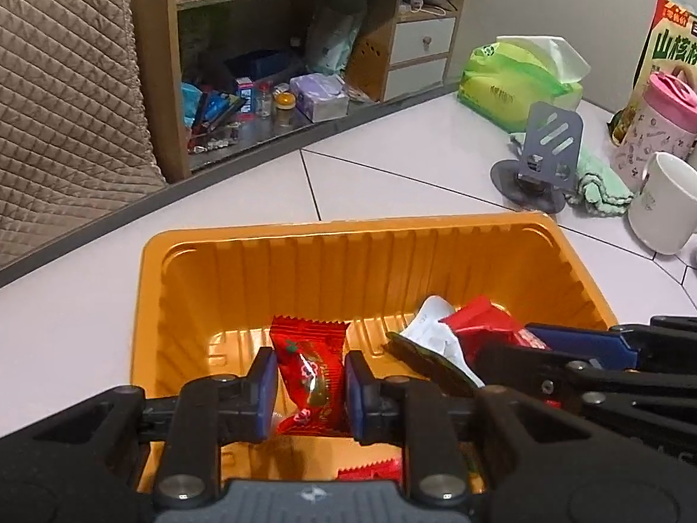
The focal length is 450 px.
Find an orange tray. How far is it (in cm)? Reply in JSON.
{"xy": [444, 255], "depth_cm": 28.5}
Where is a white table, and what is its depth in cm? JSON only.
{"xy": [44, 315], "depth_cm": 27.8}
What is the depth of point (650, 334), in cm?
14.7
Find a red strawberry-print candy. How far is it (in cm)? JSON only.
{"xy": [310, 372], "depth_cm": 14.8}
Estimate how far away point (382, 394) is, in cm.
10.4
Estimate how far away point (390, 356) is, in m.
0.282
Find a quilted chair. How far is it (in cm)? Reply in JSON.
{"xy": [32, 100], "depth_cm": 70.2}
